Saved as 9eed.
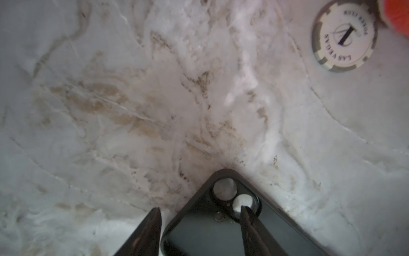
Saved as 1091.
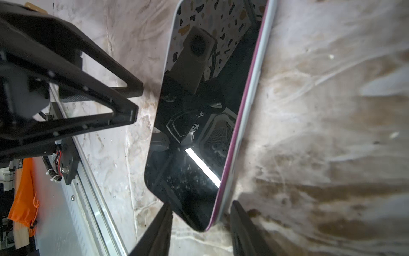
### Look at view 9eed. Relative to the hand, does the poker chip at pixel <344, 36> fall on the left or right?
right

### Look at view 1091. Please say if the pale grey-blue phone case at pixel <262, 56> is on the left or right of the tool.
right

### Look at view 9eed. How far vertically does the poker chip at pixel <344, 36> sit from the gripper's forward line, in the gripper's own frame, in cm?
up 9.9

